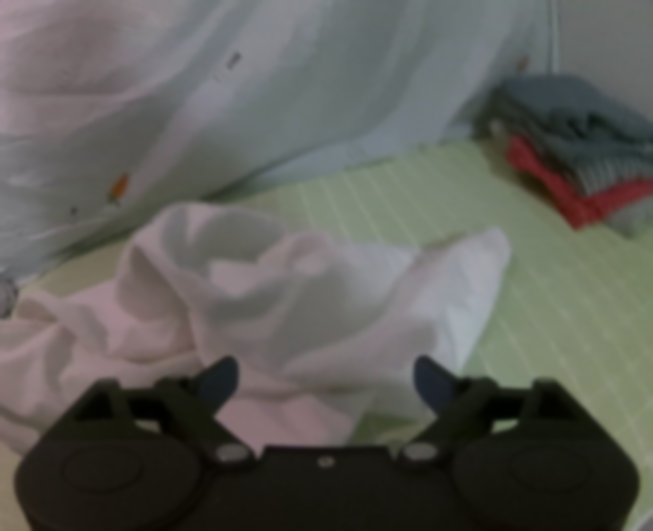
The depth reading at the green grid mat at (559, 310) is 242 mm.
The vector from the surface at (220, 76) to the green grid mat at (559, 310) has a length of 499 mm.
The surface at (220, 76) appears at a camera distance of 376 mm.
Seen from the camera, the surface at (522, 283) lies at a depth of 275 mm.
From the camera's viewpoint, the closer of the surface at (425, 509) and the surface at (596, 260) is the surface at (425, 509).
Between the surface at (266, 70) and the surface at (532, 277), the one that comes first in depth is the surface at (532, 277).
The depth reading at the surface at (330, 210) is 434 mm.
